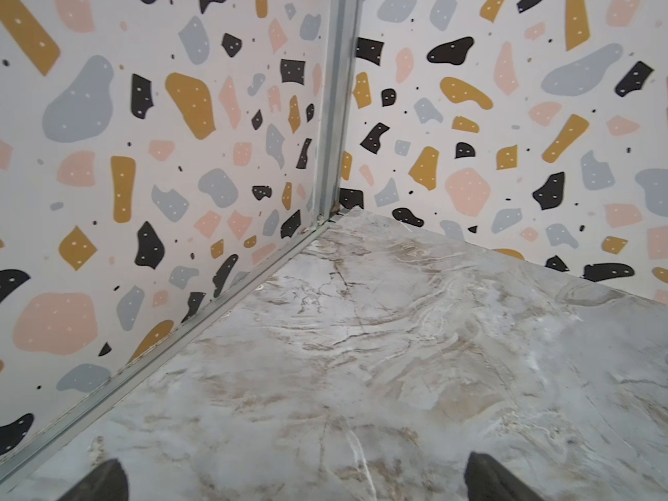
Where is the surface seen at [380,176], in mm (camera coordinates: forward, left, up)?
(545, -67, 102)

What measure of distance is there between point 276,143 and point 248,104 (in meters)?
0.07

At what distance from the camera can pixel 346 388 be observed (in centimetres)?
26.4

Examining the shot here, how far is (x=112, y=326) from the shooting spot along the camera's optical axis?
0.28 metres

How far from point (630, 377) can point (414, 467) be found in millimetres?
222

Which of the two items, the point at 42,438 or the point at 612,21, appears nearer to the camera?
the point at 42,438

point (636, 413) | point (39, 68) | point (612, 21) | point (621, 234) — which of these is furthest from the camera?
point (621, 234)

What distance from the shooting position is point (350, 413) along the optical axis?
0.807ft

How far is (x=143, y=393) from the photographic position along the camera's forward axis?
0.24 m

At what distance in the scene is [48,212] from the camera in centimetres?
22.1

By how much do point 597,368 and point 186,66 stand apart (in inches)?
17.07

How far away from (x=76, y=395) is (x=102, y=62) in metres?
0.25

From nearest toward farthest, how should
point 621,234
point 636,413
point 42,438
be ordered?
point 42,438 < point 636,413 < point 621,234

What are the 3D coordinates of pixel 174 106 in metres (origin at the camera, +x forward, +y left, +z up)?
(0.297, 0.141, 0.116)

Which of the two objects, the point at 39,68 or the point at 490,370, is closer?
the point at 39,68

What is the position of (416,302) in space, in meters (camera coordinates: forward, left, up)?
(0.367, -0.084, -0.052)

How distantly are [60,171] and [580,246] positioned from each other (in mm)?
556

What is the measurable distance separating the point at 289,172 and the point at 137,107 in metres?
0.24

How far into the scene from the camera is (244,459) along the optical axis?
0.682 ft

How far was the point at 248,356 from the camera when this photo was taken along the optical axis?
279 millimetres

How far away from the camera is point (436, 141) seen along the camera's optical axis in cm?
49.4

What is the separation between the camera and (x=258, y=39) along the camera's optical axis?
0.37 meters

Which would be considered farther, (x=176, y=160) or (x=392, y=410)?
(x=176, y=160)
